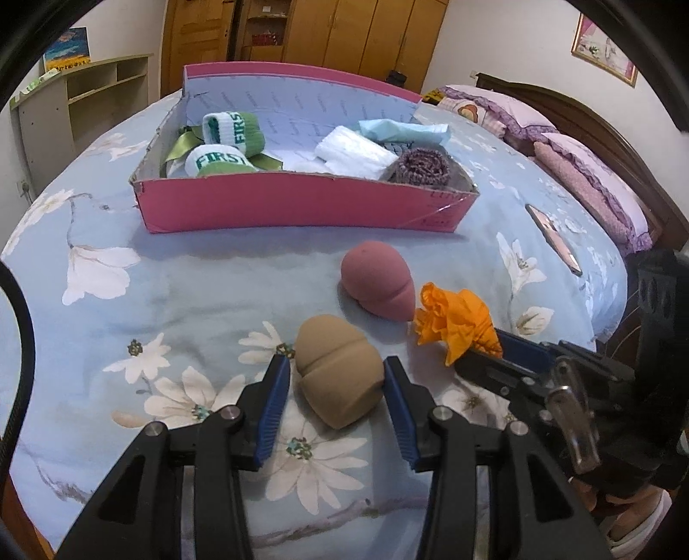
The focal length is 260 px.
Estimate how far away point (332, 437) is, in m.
0.11
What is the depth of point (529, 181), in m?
0.56
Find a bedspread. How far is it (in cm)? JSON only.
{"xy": [149, 327], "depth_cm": 12.0}
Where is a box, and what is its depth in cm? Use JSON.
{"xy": [297, 104], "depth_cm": 24.0}
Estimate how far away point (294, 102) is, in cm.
23.6
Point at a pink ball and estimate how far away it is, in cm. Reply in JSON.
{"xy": [377, 277], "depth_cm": 14.2}
